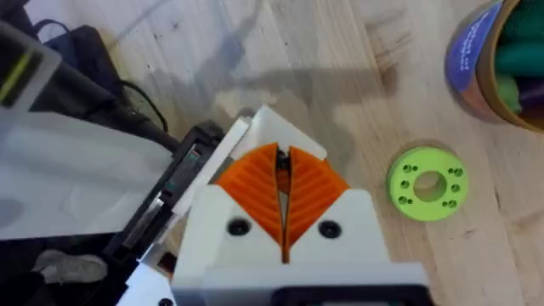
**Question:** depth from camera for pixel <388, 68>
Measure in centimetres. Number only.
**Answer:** 35.3

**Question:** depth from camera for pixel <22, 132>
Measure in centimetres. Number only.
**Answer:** 11.4

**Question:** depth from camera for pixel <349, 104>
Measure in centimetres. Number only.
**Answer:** 36.4

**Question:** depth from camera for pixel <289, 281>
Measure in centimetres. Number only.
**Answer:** 9.3

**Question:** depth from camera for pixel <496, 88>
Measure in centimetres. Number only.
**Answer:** 25.8

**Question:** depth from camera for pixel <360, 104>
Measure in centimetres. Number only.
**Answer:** 36.3

